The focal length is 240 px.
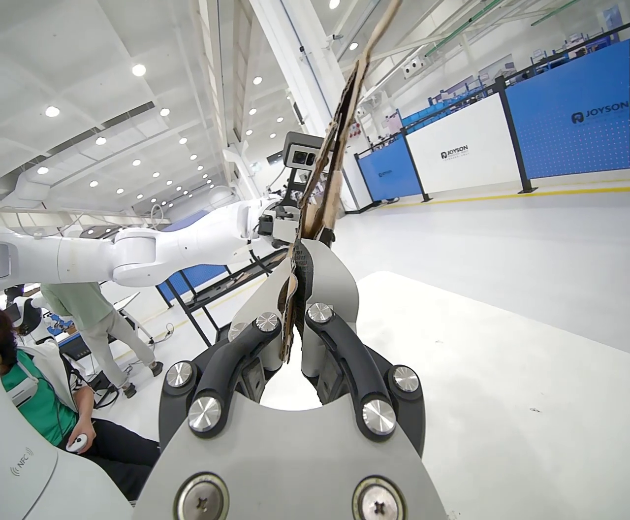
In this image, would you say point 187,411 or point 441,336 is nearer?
point 187,411

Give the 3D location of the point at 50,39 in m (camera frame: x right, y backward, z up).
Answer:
(-2.786, -2.439, 2.589)

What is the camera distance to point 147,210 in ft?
19.707

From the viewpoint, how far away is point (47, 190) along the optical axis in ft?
15.150

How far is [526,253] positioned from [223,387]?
213.3 centimetres

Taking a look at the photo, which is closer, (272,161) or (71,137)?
(71,137)

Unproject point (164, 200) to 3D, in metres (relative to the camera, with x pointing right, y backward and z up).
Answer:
(-3.285, -6.069, 1.466)

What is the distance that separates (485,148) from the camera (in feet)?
7.634

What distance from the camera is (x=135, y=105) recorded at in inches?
161.28

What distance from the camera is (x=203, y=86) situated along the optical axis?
4.541 meters

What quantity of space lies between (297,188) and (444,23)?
19.220 ft

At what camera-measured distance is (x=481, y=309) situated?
1.428ft

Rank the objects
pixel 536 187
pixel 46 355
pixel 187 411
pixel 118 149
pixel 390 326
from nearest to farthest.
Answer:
pixel 187 411 < pixel 390 326 < pixel 46 355 < pixel 536 187 < pixel 118 149

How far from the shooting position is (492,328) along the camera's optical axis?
38.8cm

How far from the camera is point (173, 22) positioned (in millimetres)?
3116

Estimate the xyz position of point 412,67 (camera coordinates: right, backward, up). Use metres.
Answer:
(2.371, -4.263, 3.747)

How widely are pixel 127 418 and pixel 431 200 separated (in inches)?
165.85

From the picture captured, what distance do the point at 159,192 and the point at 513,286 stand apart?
6.987 m

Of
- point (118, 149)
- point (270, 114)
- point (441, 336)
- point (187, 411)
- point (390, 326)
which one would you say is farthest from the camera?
point (270, 114)

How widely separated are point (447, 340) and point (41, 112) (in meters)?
5.322

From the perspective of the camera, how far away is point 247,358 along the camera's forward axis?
3.12 inches

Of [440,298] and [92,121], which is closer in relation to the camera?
[440,298]

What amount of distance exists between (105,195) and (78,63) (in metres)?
3.367
